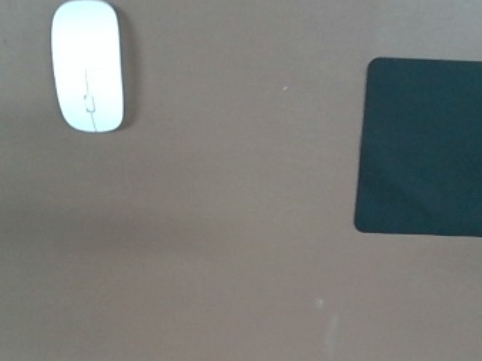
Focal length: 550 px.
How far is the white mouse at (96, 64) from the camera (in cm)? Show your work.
Actual size ≈ 5.9 cm
Endpoints: (54, 68), (120, 63)
Size in pixels = √((120 − 54)² + (68 − 63)²) = 66 px
Depth = focal length × actual size ÷ size in pixels = 550 × 5.9 ÷ 66 = 49.2 cm
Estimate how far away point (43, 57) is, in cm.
48.6
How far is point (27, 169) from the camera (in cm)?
51.7
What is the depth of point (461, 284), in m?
0.54
